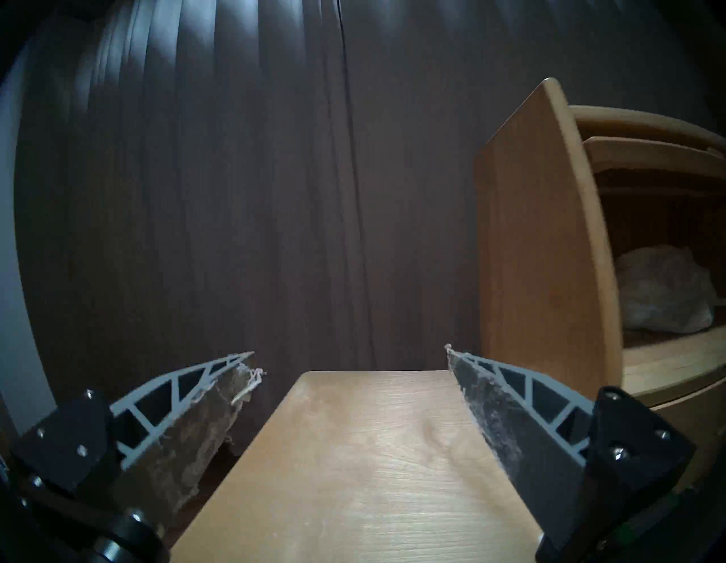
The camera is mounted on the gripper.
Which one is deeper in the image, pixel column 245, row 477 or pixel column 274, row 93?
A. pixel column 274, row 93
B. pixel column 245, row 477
A
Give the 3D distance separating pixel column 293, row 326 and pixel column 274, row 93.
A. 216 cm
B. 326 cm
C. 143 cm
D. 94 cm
D
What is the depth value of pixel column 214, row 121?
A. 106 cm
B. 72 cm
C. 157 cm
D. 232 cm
A
